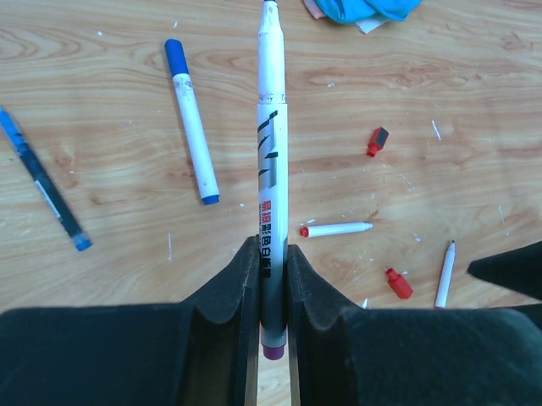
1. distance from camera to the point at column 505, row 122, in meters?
About 0.475 m from the camera.
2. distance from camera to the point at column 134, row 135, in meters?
About 0.267 m from the camera.
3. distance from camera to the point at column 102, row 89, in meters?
About 0.263 m from the camera.
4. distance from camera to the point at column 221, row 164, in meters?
About 0.293 m from the camera.
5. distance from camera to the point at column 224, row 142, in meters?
About 0.298 m from the camera.
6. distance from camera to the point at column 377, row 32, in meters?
About 0.398 m from the camera.
